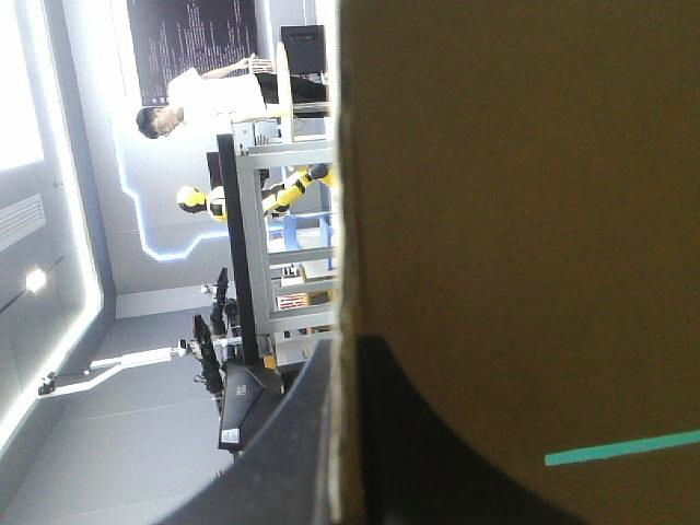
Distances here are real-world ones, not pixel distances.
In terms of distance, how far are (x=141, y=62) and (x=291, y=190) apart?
2131 millimetres

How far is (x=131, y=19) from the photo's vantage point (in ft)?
14.67

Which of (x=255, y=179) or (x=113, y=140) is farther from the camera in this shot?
(x=113, y=140)

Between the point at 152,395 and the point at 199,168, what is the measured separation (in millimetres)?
2047

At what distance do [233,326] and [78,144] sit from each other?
3.28 m

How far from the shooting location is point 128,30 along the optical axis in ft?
15.03

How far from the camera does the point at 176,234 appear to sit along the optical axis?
5.28 metres

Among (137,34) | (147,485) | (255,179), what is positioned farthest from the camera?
(137,34)

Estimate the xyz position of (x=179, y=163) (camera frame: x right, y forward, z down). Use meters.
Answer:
(-1.540, 5.042, -0.671)

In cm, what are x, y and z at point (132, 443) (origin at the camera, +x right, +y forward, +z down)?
(-149.0, 382.4, 145.8)

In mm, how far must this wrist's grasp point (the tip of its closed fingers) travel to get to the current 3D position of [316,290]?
3025

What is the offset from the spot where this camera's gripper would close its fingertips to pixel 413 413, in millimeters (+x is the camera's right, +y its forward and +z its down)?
(9, -36, -4)

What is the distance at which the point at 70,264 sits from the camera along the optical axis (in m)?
4.80

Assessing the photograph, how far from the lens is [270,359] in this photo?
6.393 ft

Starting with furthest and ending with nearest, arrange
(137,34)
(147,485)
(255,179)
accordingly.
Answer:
(137,34), (147,485), (255,179)

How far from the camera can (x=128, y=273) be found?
5.39 m

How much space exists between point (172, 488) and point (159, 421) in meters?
0.67

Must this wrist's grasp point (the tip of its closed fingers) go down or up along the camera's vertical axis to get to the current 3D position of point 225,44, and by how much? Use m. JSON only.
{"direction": "up", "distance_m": 1.640}

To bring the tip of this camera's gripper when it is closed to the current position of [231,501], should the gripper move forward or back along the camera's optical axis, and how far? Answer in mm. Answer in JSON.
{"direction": "back", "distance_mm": 57}

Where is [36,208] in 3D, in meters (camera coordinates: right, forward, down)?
(-2.478, 4.383, -0.219)

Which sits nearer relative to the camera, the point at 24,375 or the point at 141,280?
the point at 24,375

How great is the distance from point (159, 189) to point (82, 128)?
82.3cm

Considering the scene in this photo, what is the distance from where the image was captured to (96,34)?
4628mm

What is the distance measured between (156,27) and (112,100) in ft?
2.58

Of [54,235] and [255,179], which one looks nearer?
[255,179]

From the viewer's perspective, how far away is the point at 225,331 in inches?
92.73

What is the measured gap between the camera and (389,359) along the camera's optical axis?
10.3cm
